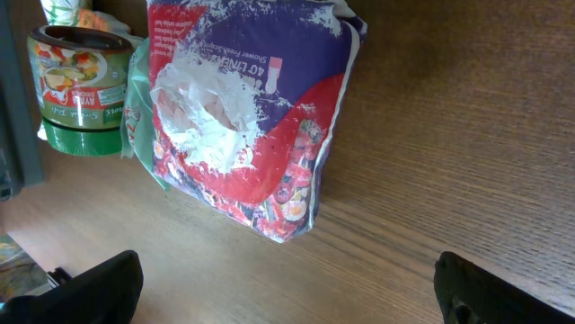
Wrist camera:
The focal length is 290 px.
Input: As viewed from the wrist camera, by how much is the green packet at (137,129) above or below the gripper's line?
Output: Should be 0.004 metres up.
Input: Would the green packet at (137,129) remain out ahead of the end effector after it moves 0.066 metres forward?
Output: Yes.
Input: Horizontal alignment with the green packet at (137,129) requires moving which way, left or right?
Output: Left, as far as I can tell.
